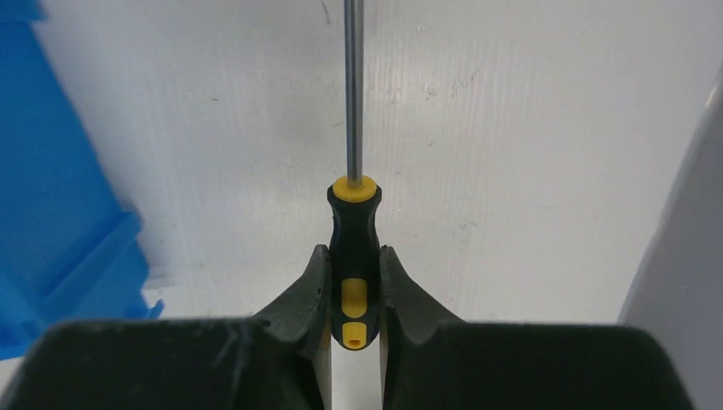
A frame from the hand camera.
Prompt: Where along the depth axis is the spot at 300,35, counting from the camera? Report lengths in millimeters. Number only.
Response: 233

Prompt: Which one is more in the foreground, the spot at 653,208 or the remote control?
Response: not found

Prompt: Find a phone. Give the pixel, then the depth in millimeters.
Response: not in this picture

